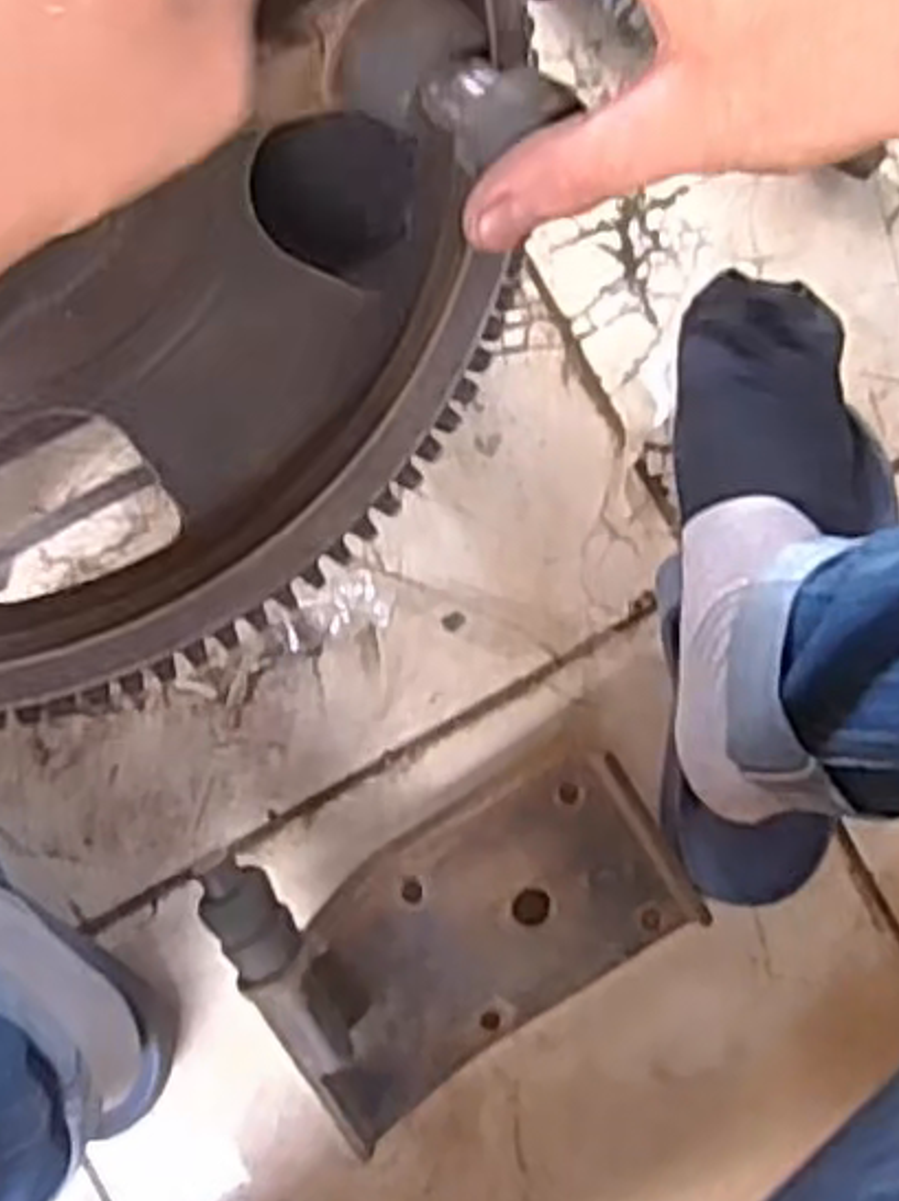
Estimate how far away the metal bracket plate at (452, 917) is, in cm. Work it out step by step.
Endpoints: (268, 1031), (630, 781)
Real span ≈ 21.1 cm
Apparent span = sqrt((630 - 268)^2 + (1031 - 781)^2) = 440 px
Focal length ≈ 1340 px
Depth = focal length * real span / apparent span = 1340 * 21.1 / 440 = 64.3 cm
